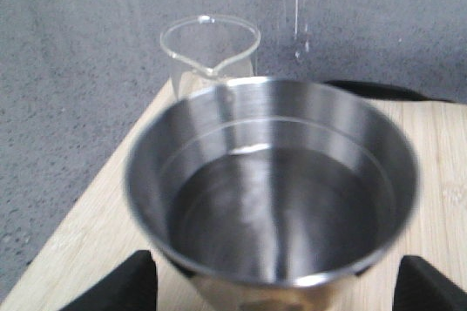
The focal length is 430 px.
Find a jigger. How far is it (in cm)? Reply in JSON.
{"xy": [270, 185], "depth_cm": 11.5}
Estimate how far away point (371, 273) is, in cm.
18.5
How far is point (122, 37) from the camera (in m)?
0.38
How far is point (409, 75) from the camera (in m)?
0.34
